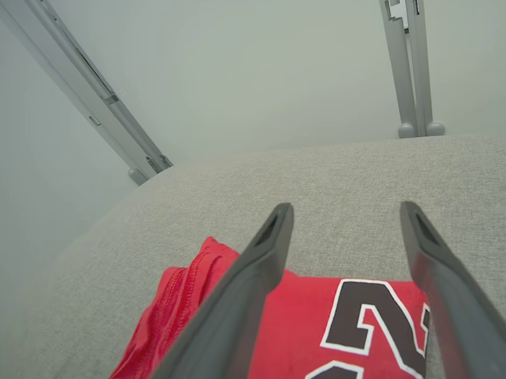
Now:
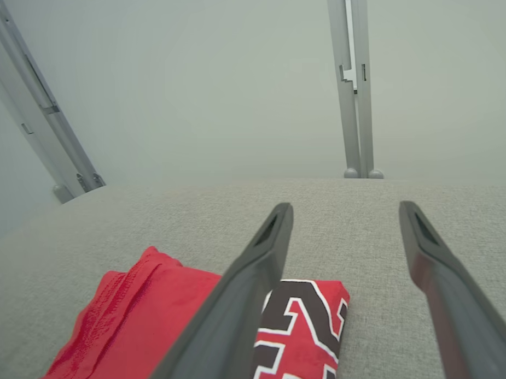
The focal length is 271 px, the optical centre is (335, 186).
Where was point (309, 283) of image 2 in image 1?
[382, 285]
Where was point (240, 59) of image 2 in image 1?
[273, 15]
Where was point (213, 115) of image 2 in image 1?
[255, 83]
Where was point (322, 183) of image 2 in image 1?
[378, 148]
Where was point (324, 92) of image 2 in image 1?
[369, 37]
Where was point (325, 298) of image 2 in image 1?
[403, 305]
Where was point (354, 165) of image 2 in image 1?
[409, 118]
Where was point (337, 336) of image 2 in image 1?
[422, 352]
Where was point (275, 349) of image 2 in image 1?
[353, 373]
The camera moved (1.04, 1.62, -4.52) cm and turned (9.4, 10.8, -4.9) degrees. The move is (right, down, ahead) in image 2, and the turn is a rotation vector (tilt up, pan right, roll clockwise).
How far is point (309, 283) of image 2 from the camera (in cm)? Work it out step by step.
Match in image 1: (382, 285)
Lens distortion: small
Without the rotation = (382, 285) rotated by (-9.4, -10.8, 4.9) degrees = (321, 339)
Parallax in y = 339 - 283 = 56 px
Pixels from centre = 339 - 186 = 153 px
Depth = (focal length · move down - pixels from centre · move ahead) / parallax = (271 · 1.62 - 153 · (-4.52)) / 56 = (439.02 - (-691.56)) / 56 = 1130.58 / 56 = 20.2 cm
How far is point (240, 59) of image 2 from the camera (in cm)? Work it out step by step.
Match in image 1: (273, 15)
Lens distortion: small
Without the rotation = (273, 15) rotated by (-9.4, -10.8, 4.9) degrees = (237, 58)
Parallax in x = 237 - 240 = -3 px, too small to triangulate
Depth by eye ≈ 66.3 cm
